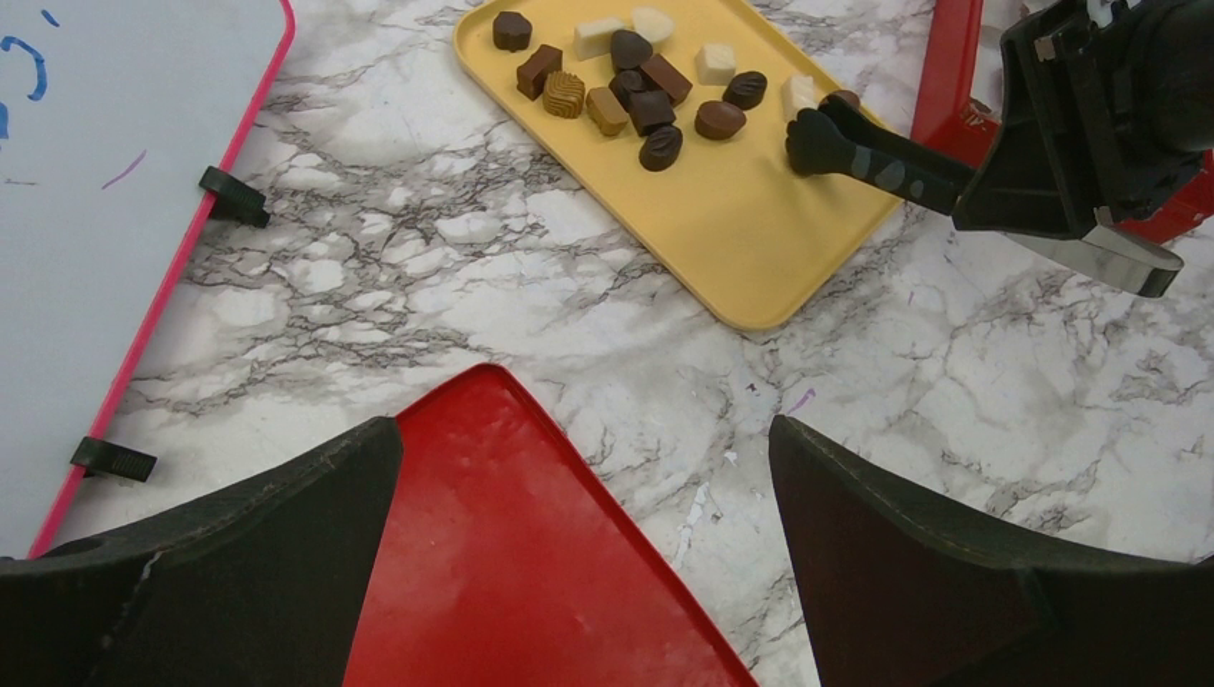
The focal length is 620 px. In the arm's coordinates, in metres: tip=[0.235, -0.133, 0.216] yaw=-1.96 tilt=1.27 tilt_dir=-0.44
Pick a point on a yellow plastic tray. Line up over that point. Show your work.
Yellow plastic tray: pixel (752, 229)
Where the gripper would land: (532, 530)
Gap right in the picture ≈ 0.140 m
Gap up in the picture ≈ 0.202 m
Picture right, in the arm's axes = (cos(yaw), sin(yaw)) = (cos(-1.96), sin(-1.96)) = (-0.379, -0.925)
Picture up, in the arm's axes = (-sin(yaw), cos(yaw)) = (0.925, -0.379)
Move = gap right × picture right + gap up × picture up = 0.140 × (-0.379, -0.925) + 0.202 × (0.925, -0.379) = (0.134, -0.206) m
Goal = tip + move = (0.235, -0.133) + (0.134, -0.206) = (0.369, -0.339) m
Length of the move = √(0.134² + (-0.206)²) = 0.246 m
Lined up before the move (within 0.02 m)? 0.246 ≥ 0.02, so no
